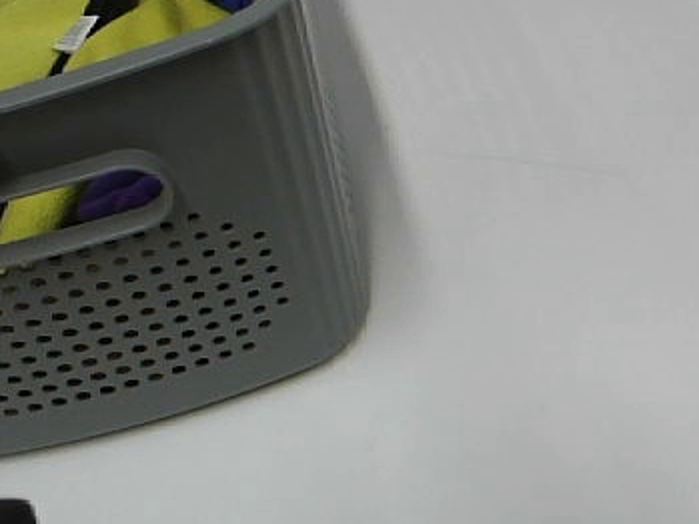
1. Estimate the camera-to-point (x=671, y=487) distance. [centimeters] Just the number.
37.4
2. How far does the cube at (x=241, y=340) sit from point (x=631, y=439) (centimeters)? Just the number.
cube not visible
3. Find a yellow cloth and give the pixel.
(x=33, y=59)
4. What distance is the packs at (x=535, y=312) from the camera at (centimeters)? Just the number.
not in view
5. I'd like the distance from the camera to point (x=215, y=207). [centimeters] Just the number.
35.2
